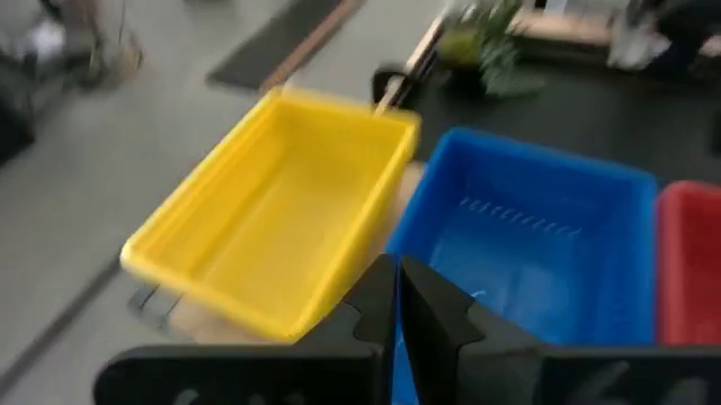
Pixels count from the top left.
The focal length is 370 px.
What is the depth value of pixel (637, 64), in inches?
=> 22.3 in.
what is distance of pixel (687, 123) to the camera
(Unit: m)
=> 0.503 m.
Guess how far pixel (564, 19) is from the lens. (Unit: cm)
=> 66.9 cm.
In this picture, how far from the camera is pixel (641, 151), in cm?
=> 48.2 cm.
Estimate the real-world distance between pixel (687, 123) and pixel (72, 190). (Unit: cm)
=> 225.7 cm.
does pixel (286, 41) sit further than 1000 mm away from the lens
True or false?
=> True.
